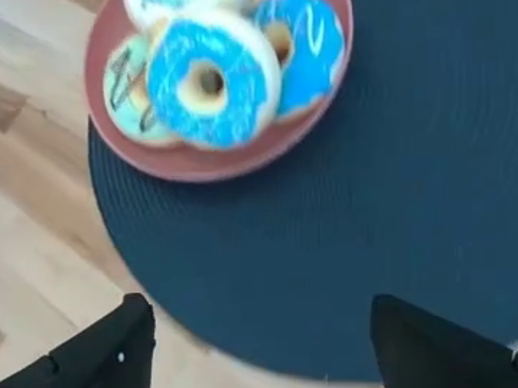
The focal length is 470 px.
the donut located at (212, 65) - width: 8 centimeters
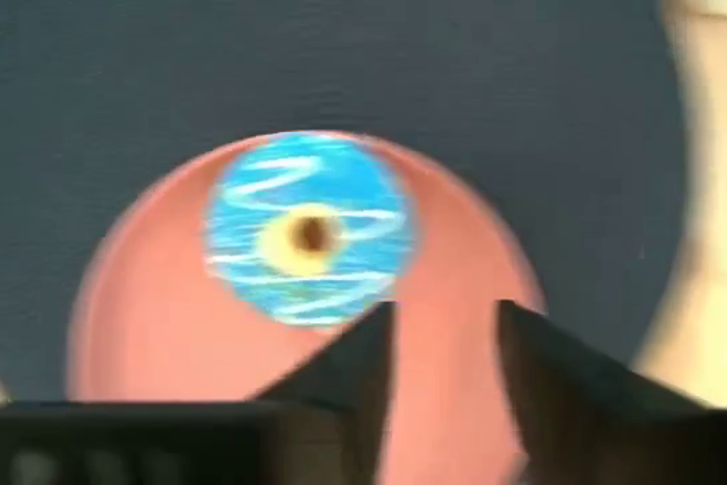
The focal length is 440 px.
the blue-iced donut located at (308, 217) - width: 8 centimeters
